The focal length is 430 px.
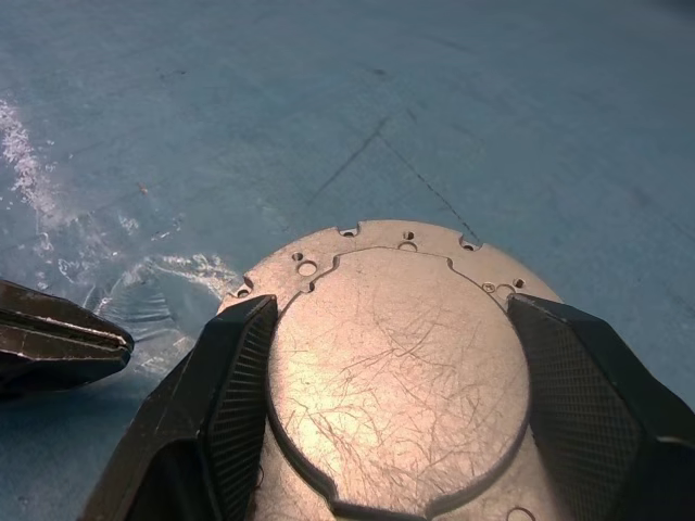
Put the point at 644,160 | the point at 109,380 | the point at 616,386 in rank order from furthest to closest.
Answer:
the point at 644,160 > the point at 109,380 > the point at 616,386

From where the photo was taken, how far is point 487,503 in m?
0.076

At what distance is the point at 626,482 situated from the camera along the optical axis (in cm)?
6.2

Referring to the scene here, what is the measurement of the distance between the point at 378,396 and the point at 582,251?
0.440 ft

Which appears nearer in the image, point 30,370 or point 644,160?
point 30,370

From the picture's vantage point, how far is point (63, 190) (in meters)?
0.177

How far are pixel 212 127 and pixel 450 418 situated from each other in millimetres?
181

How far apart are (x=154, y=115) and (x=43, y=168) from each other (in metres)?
0.057

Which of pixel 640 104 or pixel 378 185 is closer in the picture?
pixel 378 185

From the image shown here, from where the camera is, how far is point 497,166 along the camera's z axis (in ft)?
0.680

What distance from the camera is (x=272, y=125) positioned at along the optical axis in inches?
8.42

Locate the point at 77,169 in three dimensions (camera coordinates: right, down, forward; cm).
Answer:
(-11.5, -4.1, 18.5)

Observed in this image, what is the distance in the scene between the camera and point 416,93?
24.2 cm

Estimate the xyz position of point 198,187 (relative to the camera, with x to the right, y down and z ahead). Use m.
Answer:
(-0.062, -0.032, 0.183)

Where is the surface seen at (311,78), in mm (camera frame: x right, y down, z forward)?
(-18, -105, 244)

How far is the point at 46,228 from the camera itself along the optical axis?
0.538 feet

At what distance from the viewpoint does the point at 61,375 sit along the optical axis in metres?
0.103

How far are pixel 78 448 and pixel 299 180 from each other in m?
0.126

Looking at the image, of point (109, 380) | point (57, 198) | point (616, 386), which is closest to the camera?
point (616, 386)

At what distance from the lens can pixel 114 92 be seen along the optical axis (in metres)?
0.226

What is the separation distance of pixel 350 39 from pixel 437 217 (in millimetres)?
160

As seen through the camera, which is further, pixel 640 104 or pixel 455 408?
pixel 640 104

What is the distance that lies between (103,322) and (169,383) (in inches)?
1.95
